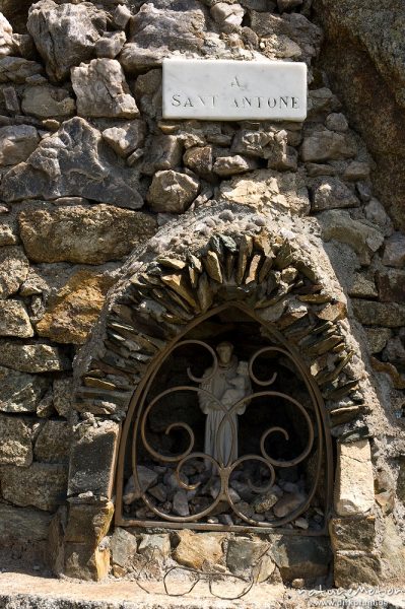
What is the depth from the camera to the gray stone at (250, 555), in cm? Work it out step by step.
Opposite edges: (227, 547), (269, 547)
True span across the view ≈ 19.3 cm
Span in pixels = 269 - 227 = 42 px
Focal length ≈ 810 px
Distance from the camera = focal length · true span / span in pixels = 810 · 19.3 / 42 = 372.2 cm
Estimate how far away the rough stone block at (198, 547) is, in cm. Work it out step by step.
Opposite edges: (173, 553), (223, 552)
True span across the view ≈ 23.0 cm
Span in pixels = √((223 - 173)² + (553 - 552)²) = 50 px
Distance from the camera = focal length · true span / span in pixels = 810 · 23.0 / 50 = 372.6 cm
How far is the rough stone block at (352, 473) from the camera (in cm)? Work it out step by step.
Opposite edges: (354, 441), (354, 515)
True span across the view ≈ 33.1 cm
Span in pixels = 515 - 441 = 74 px
Distance from the camera = focal length · true span / span in pixels = 810 · 33.1 / 74 = 362.3 cm
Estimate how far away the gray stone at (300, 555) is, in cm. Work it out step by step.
Opposite edges: (270, 555), (331, 555)
True span across the view ≈ 27.5 cm
Span in pixels = 331 - 270 = 61 px
Distance from the camera = focal length · true span / span in pixels = 810 · 27.5 / 61 = 365.2 cm
